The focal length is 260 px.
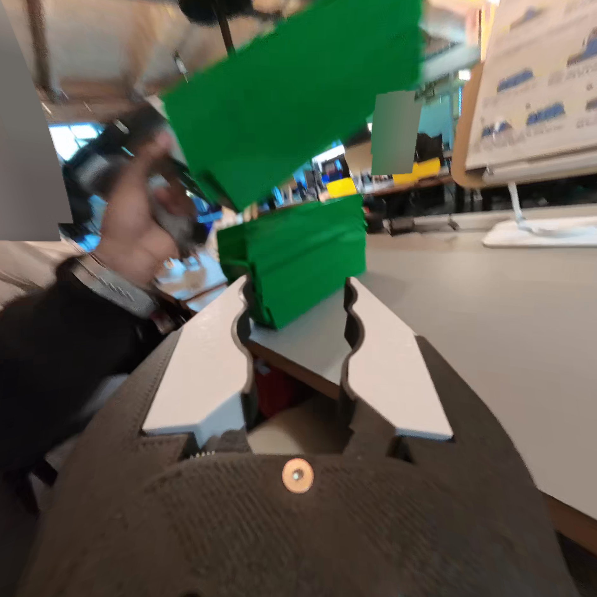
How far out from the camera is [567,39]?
39.5 centimetres

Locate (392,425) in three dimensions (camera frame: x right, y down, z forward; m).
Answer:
(0.023, 0.031, 0.063)

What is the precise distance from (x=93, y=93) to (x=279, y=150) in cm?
657.9

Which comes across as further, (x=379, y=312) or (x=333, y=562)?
(x=379, y=312)

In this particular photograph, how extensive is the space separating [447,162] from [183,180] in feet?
9.386

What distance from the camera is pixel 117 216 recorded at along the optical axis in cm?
23.7

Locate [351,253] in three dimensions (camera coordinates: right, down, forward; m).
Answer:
(0.106, -0.089, 0.501)

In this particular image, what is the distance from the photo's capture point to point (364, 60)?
0.690 feet

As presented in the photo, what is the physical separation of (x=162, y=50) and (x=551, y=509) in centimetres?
629.7

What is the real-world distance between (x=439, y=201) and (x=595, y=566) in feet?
7.222

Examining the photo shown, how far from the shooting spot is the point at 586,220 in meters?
0.499

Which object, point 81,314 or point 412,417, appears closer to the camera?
point 412,417

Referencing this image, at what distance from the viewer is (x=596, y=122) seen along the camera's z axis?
370mm

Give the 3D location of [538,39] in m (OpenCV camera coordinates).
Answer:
(0.399, -0.430, 0.422)

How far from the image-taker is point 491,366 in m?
0.257

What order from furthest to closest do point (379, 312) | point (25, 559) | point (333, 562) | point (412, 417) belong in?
1. point (25, 559)
2. point (379, 312)
3. point (412, 417)
4. point (333, 562)

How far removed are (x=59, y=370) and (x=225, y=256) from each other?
0.268 metres

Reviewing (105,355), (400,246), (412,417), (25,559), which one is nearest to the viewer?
(412,417)

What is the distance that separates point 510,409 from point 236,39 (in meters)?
6.067

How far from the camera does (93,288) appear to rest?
243 millimetres

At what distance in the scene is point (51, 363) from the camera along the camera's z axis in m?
0.244

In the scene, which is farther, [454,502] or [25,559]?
[25,559]

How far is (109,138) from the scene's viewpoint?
0.694 feet
